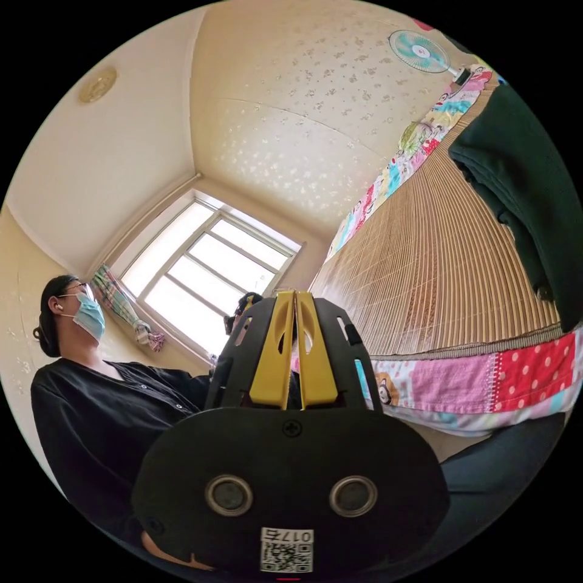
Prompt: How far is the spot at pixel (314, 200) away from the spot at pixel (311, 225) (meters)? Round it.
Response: 0.4

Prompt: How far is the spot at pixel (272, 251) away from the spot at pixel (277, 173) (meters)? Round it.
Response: 1.0

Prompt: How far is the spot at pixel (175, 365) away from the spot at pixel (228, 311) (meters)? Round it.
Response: 0.9

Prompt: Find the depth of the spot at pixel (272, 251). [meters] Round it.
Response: 2.4

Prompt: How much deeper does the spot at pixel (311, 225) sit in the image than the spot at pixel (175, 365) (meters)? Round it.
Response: 0.7

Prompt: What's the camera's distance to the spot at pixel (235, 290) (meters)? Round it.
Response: 2.1

